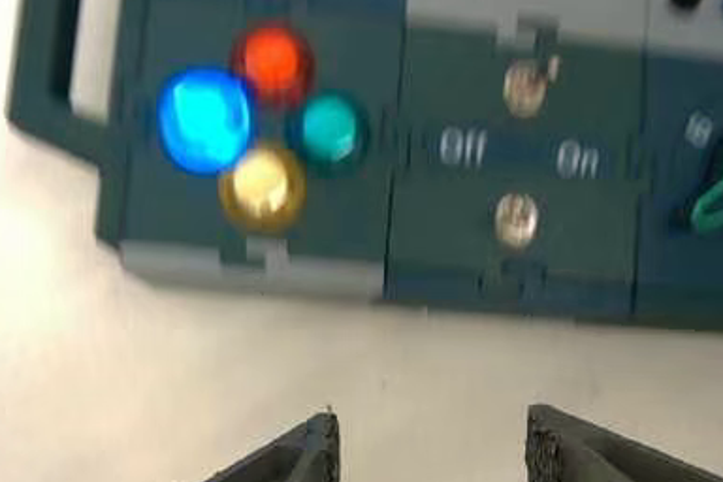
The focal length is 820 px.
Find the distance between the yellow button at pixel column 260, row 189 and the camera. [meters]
0.303 meters.
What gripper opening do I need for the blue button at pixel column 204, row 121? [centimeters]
3.6 centimeters.
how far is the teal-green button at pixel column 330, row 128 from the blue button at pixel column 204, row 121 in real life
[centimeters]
4.7 centimeters.
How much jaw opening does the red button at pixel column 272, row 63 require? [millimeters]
27 millimeters.
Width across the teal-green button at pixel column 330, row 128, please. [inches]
0.9 inches.
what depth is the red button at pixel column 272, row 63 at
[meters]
0.306 meters.
